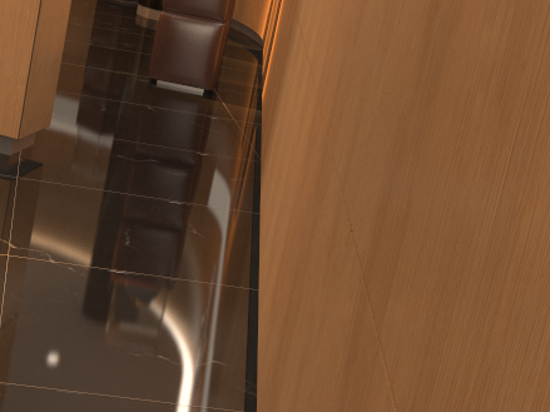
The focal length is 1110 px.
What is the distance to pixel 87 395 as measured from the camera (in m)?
3.14

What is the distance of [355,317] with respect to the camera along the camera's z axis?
5.50ft

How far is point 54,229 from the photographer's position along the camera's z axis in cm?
440

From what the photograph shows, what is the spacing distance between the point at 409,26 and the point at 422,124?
32cm

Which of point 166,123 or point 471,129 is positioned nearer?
point 471,129

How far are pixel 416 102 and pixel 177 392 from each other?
1.96 m

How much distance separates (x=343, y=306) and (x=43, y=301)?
209 centimetres

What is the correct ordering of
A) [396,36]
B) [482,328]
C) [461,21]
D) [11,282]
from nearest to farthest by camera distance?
1. [482,328]
2. [461,21]
3. [396,36]
4. [11,282]

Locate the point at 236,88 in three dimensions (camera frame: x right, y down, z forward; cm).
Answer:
(-29, -88, 825)

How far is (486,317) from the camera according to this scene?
0.97m

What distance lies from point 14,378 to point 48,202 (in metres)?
1.67

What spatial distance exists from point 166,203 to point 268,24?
4801mm

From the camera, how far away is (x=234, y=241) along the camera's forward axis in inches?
187

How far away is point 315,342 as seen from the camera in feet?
6.86

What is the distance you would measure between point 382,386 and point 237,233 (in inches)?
138

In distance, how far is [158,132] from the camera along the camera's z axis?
20.9 ft

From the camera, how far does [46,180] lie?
16.4 feet

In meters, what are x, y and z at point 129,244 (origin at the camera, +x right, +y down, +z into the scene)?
(-0.58, 0.15, 4.42)

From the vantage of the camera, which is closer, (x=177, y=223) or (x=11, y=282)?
(x=11, y=282)

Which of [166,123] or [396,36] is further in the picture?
[166,123]

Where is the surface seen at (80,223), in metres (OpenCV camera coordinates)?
(-0.80, 0.07, 4.54)

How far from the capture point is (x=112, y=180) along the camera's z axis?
523 cm

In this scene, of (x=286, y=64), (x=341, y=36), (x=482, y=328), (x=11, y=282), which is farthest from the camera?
(x=286, y=64)
